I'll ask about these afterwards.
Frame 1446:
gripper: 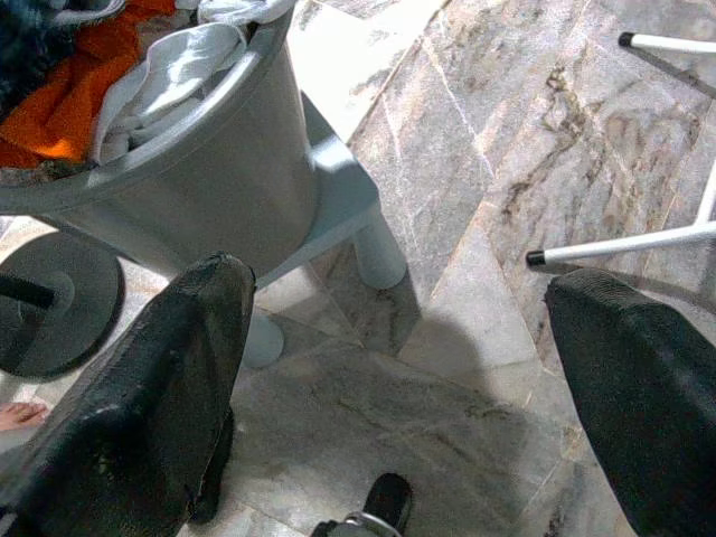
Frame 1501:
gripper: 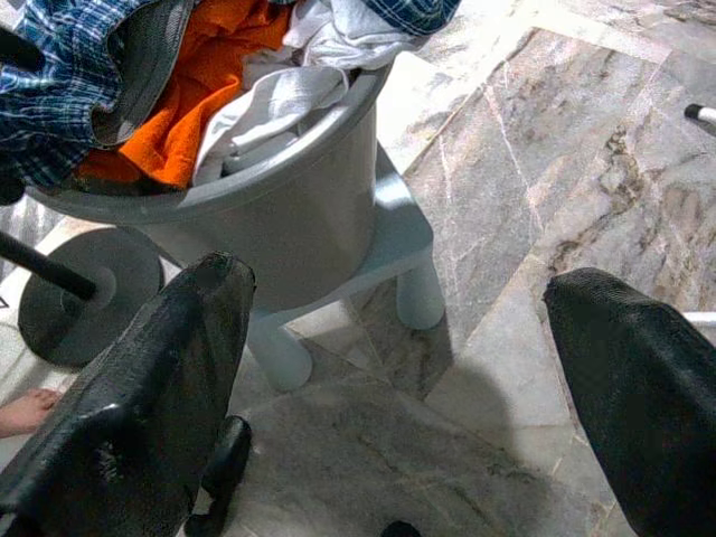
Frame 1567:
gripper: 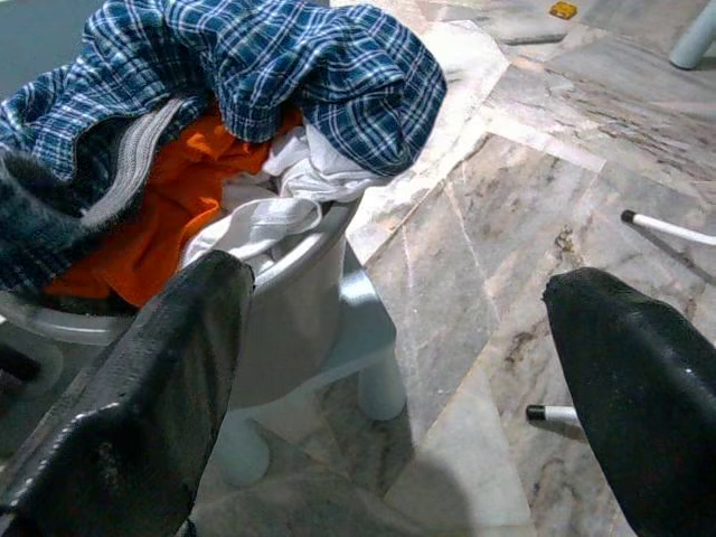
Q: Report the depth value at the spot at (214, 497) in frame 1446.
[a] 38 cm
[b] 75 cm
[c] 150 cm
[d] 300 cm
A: [b] 75 cm
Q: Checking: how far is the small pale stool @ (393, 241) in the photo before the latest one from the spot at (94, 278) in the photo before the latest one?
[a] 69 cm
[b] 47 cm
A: [a] 69 cm
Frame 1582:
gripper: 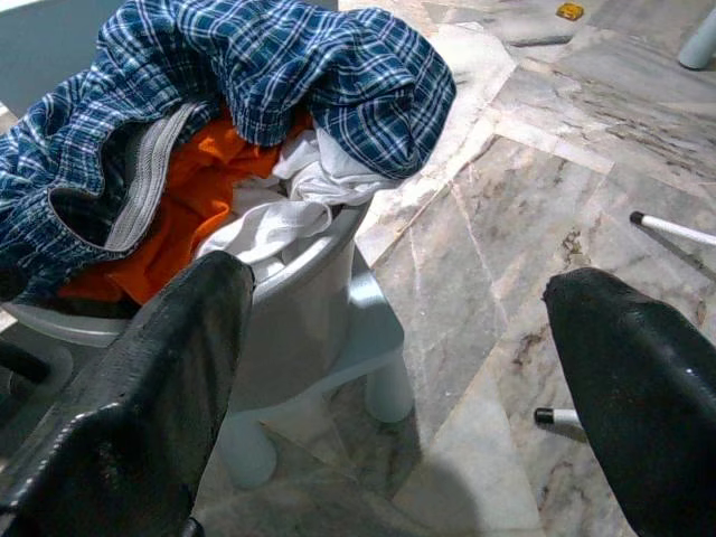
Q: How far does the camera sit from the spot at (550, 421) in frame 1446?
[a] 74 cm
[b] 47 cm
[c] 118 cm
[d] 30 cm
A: [a] 74 cm
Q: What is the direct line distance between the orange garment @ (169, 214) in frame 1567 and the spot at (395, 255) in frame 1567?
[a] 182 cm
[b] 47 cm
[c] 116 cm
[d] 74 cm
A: [d] 74 cm
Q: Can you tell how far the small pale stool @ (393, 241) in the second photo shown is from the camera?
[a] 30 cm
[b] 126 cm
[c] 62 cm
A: [c] 62 cm
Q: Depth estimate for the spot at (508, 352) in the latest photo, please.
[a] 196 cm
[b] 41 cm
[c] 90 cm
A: [c] 90 cm
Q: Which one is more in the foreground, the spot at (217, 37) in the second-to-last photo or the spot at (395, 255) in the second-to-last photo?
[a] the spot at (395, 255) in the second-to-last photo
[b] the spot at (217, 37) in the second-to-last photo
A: [b] the spot at (217, 37) in the second-to-last photo
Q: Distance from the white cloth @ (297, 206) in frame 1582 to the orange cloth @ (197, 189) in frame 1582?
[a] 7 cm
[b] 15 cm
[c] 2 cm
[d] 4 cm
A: [a] 7 cm
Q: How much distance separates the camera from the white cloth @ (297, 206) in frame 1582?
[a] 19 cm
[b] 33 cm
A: [b] 33 cm
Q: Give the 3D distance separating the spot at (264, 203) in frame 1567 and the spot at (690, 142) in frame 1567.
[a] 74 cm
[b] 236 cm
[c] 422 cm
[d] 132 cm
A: [d] 132 cm
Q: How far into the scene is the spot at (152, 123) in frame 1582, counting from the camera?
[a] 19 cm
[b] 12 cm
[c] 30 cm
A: [c] 30 cm
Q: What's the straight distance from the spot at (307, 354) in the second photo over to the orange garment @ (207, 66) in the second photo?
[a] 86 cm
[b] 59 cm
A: [b] 59 cm
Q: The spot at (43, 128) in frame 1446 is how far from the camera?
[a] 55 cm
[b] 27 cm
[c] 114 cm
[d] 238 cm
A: [b] 27 cm
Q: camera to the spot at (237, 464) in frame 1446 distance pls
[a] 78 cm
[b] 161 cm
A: [a] 78 cm
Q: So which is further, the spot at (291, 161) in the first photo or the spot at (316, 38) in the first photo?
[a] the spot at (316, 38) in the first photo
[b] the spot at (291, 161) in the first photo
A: [a] the spot at (316, 38) in the first photo
